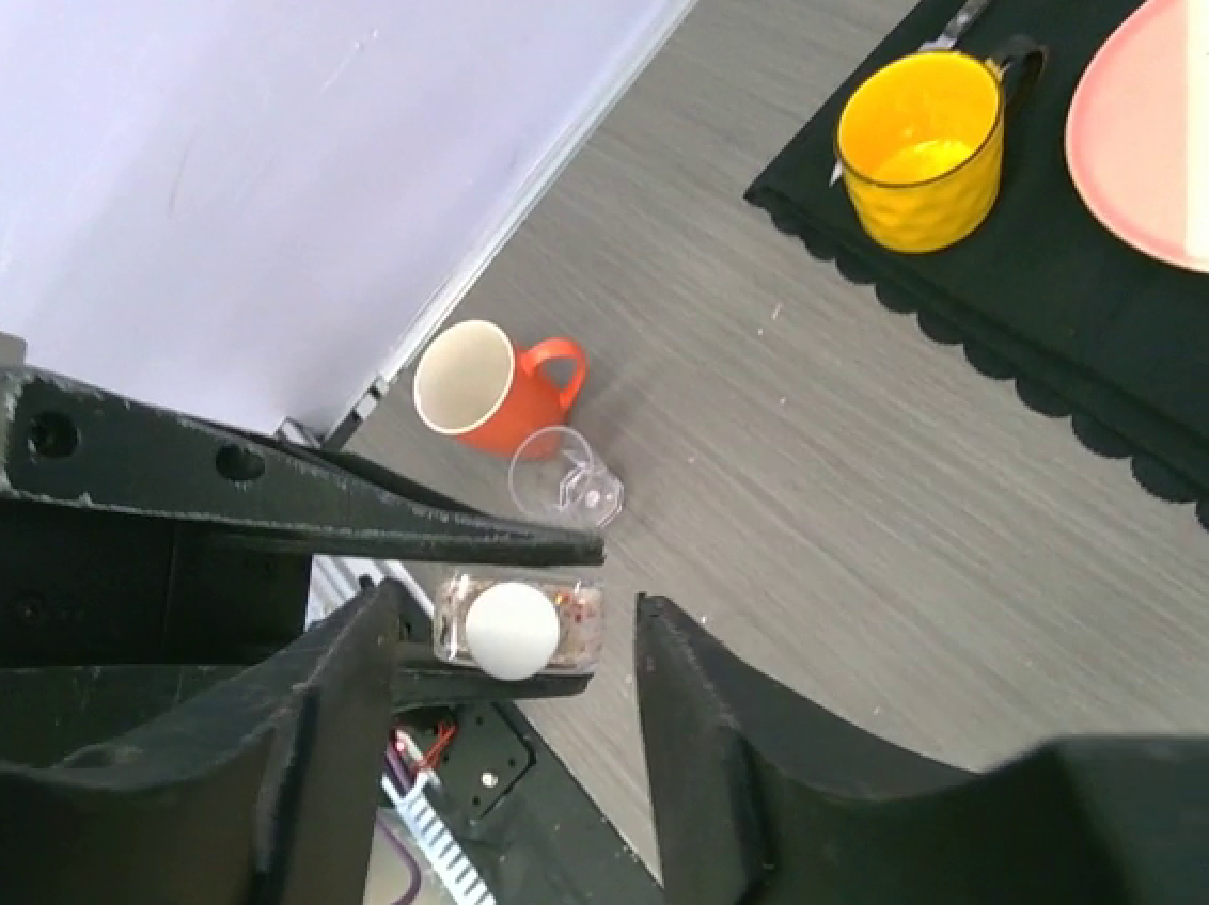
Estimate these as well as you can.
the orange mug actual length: 11.1 centimetres
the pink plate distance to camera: 48.6 centimetres
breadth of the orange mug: 7.6 centimetres
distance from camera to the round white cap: 16.3 centimetres
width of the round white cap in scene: 1.9 centimetres
